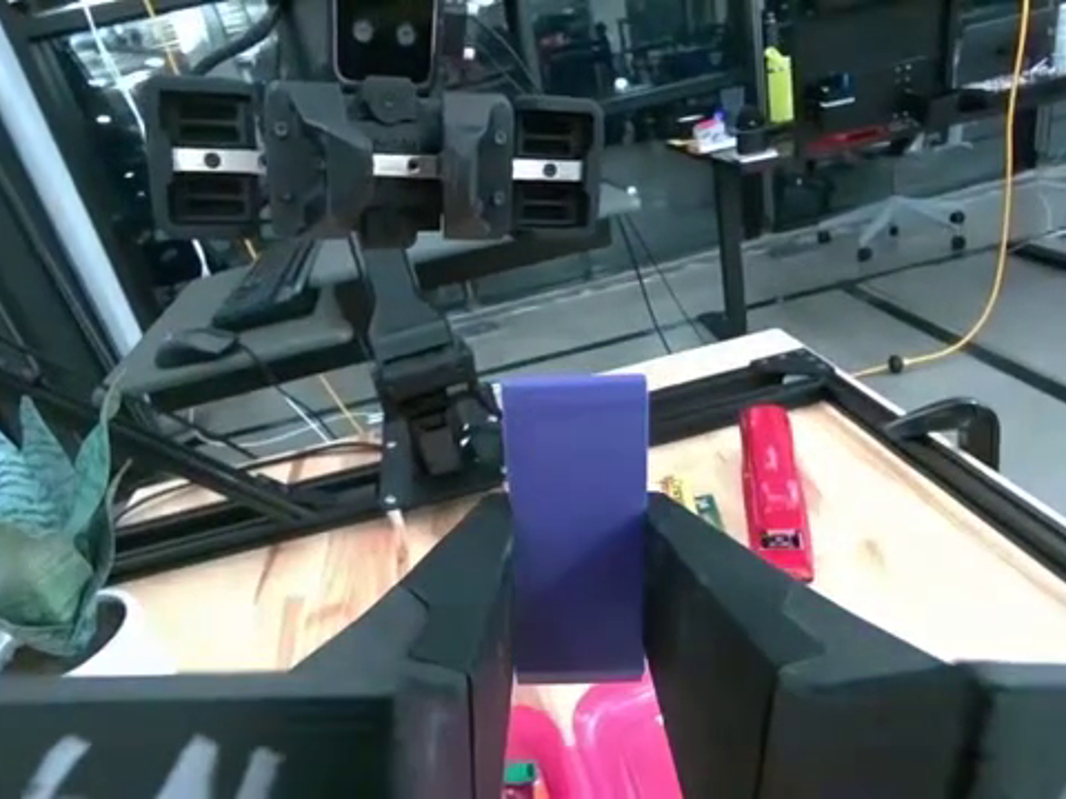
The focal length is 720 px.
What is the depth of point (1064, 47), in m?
2.371
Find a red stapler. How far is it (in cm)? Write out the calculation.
Pixel: (778, 524)
Endpoints: (744, 497), (803, 491)
Size in pixels = √((803 − 744)² + (497 − 491)²) = 59 px
Real size ≈ 4.3 cm
Distance from the camera = focal length × real size ÷ size in pixels = 720 × 4.3 ÷ 59 = 52.5 cm
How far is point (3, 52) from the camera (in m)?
2.833
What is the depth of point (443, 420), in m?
0.648
